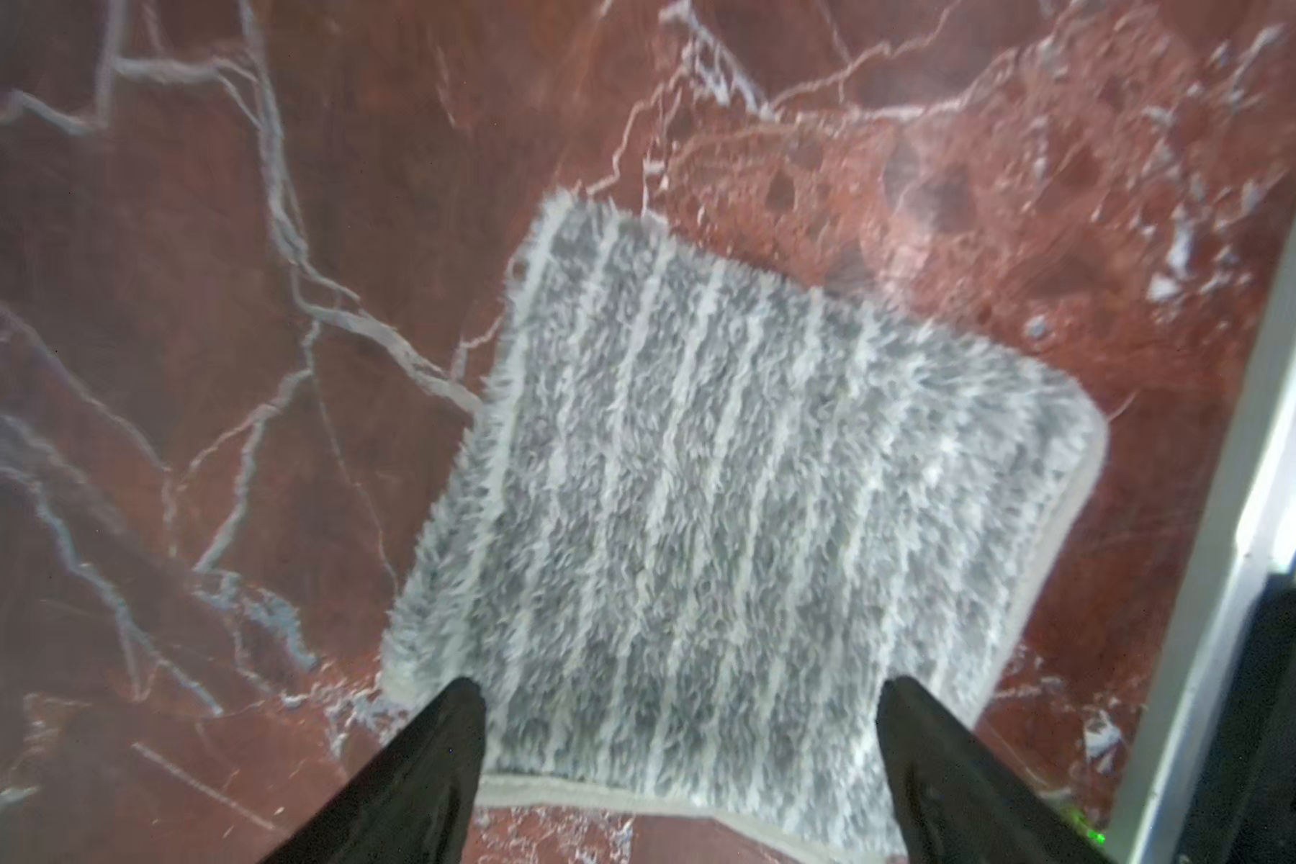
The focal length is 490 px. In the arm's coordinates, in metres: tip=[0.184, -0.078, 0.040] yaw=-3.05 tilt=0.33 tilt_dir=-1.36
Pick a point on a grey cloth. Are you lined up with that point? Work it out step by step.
Grey cloth: at (756, 490)
Going straight down, the gripper lands at: (686, 629)
Offset right in the image ~ 0.017 m
Offset up in the image ~ 0.033 m
Image right, in the arm's axes = (cos(yaw), sin(yaw)) = (cos(-3.05), sin(-3.05)) = (-0.996, -0.091)
Image up, in the arm's axes = (-sin(yaw), cos(yaw)) = (0.091, -0.996)
Move = offset right * image right + offset up * image up = 0.017 * (-0.996, -0.091) + 0.033 * (0.091, -0.996) = (-0.014, -0.034) m
Target = tip + move = (0.184, -0.078) + (-0.014, -0.034) = (0.170, -0.112) m
Length of the move = sqrt((-0.014)**2 + (-0.034)**2) = 0.037 m
Lined up (within 0.02 m)? 0.037 >= 0.02, so no
